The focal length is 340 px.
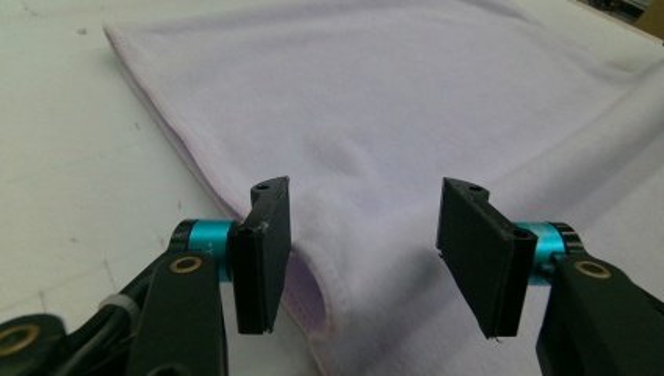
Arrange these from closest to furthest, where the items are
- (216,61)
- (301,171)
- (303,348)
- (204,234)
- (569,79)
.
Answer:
(204,234)
(303,348)
(301,171)
(216,61)
(569,79)

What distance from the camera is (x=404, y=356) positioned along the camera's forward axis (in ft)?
0.32

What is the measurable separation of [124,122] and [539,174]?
0.725ft

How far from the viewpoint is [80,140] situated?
15.9cm

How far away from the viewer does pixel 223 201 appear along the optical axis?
134 mm

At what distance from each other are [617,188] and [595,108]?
3.47 inches

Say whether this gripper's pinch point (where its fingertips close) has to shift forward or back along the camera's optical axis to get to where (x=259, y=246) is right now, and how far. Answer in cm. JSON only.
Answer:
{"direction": "back", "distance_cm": 4.2}

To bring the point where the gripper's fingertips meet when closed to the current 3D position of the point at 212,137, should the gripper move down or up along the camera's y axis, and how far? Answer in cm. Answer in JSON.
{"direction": "up", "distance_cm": 3.4}

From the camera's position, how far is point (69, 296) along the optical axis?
0.378 ft

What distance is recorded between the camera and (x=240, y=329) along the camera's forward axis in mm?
75

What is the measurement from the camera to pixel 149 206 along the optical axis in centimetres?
14.3

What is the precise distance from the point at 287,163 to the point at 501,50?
23.9cm

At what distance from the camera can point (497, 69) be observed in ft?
0.90

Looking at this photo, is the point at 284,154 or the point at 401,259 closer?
the point at 401,259

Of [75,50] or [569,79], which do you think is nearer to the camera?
[75,50]

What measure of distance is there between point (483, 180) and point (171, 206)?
15.7cm

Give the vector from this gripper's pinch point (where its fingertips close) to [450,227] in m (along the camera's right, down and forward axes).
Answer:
(0.024, 0.004, -0.017)

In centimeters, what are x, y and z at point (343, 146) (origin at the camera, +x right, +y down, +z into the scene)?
(0.6, -2.2, 18.2)

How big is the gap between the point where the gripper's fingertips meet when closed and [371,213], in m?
0.04

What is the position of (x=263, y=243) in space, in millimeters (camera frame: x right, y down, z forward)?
(-15, 12, 73)

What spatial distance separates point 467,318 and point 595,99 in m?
0.25

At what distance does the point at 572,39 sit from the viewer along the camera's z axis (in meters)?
0.34

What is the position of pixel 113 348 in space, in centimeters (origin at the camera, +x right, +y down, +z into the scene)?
(-3.9, 2.8, 6.0)

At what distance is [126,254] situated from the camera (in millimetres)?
128

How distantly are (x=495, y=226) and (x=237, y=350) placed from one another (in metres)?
0.09

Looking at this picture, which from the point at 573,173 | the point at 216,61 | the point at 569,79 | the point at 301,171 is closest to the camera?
the point at 301,171

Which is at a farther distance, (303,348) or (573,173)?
(573,173)
